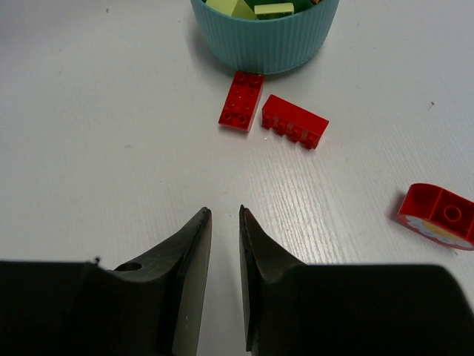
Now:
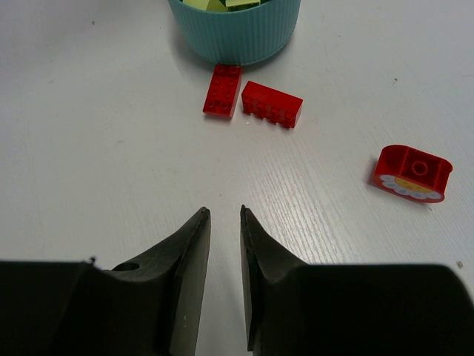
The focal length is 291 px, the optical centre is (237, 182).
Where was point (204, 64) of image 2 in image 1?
[224, 68]
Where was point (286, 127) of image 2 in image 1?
[308, 147]
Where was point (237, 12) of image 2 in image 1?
[266, 21]
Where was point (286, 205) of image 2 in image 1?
[299, 234]
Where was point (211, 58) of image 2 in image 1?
[232, 64]
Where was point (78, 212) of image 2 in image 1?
[80, 220]
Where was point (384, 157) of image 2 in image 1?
[412, 195]
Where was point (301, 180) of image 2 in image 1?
[318, 208]
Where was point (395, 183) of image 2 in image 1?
[421, 225]
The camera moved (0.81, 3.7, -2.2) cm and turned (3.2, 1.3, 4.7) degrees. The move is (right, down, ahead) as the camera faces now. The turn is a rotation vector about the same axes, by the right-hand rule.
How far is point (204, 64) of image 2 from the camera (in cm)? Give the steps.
Same point in image 1: (224, 68)
Lens distortion: small
Corrected for the turn = (224, 68) rotated by (-3.2, -1.3, -4.7) degrees = (209, 88)
Shift in y = 88 - 64 = 24 px
Pixels from centre = 88 - 182 = -94 px
Depth = (focal length * move down - pixels from centre * move ahead) / shift = (291 * 3.7 - (-94) * (-2.2)) / 24 = (1076.7 - 206.8) / 24 = 869.9 / 24 = 36.2 cm
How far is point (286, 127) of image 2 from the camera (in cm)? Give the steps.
Same point in image 1: (308, 147)
Lens distortion: small
Corrected for the turn = (308, 147) rotated by (-3.2, -1.3, -4.7) degrees = (298, 158)
Shift in y = 158 - 127 = 31 px
Pixels from centre = 158 - 182 = -24 px
Depth = (focal length * move down - pixels from centre * move ahead) / shift = (291 * 3.7 - (-24) * (-2.2)) / 31 = (1076.7 - 52.8) / 31 = 1023.9 / 31 = 33.0 cm
